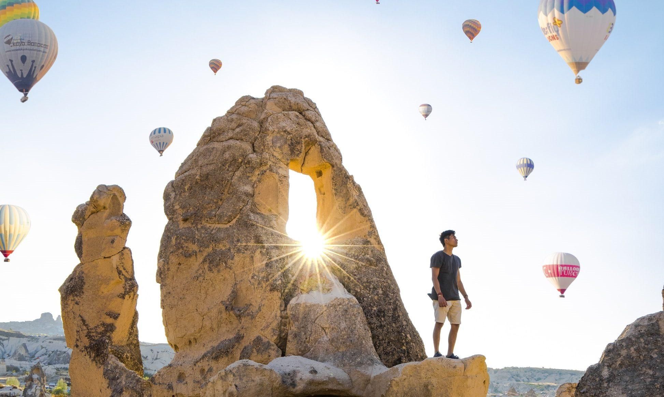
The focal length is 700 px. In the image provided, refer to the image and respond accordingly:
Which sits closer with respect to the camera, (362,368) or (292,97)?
(362,368)

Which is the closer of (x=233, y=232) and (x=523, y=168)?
(x=233, y=232)

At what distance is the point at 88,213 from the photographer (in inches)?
440

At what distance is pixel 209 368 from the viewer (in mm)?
8891

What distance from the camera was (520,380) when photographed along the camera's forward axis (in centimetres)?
4988

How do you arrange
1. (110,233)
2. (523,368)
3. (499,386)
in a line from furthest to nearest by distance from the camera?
1. (523,368)
2. (499,386)
3. (110,233)

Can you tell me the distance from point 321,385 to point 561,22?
1785 centimetres

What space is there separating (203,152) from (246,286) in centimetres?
224

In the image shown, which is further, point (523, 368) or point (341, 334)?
point (523, 368)

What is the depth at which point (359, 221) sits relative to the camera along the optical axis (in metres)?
10.4

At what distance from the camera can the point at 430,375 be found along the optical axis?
7.16 meters

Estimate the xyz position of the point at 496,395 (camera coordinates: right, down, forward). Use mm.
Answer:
(7366, 8814, 31422)

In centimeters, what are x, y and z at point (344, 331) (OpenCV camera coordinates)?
(15, 157, 831)

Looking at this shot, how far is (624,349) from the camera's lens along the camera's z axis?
371cm

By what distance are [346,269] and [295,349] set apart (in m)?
1.80

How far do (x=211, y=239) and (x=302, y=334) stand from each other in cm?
203

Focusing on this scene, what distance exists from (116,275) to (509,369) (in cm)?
4816

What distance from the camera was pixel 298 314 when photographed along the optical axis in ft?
28.2

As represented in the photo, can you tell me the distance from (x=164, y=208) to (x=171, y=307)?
1.48 meters

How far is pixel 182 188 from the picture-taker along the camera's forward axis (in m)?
10.1

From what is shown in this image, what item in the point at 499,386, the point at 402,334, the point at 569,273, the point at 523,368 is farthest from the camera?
the point at 523,368

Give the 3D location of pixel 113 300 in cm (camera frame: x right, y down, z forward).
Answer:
(-341, 159, 1099)

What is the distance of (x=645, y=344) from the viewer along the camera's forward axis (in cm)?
368
